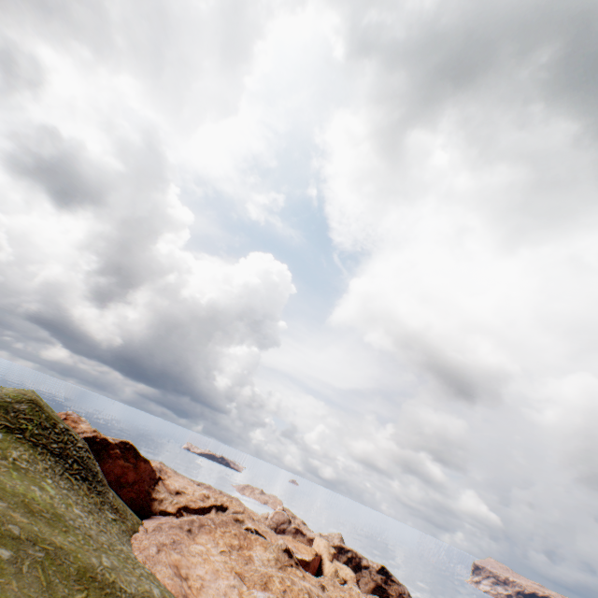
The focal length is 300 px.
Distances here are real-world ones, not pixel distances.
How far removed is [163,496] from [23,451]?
37932mm

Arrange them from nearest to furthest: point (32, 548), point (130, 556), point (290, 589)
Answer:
point (32, 548), point (130, 556), point (290, 589)

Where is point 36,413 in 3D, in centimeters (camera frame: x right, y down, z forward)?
(-3246, 1418, 3703)

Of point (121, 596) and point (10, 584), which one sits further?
point (121, 596)

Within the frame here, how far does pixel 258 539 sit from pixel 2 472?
46.6m

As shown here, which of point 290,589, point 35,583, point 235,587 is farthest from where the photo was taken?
point 290,589

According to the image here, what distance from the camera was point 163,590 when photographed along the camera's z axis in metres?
26.2

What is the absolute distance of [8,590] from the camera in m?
14.5

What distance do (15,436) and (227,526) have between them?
127ft

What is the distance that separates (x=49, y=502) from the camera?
87.1ft

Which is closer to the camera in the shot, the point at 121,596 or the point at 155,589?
the point at 121,596

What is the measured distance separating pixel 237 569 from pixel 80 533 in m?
26.1

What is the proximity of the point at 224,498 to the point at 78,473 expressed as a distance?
49.8 m

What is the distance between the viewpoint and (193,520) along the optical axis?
49438 millimetres

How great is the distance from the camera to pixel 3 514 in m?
19.4

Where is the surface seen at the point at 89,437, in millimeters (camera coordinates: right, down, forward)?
(-33543, 22188, 47812)

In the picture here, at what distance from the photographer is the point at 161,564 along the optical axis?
102 feet

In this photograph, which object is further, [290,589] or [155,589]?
[290,589]

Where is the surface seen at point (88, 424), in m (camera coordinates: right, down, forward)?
(-40.41, 24.10, 57.34)

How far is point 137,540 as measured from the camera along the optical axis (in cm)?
3469

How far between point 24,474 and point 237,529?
132 ft

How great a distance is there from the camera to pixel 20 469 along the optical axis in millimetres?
28891

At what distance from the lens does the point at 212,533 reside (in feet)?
162
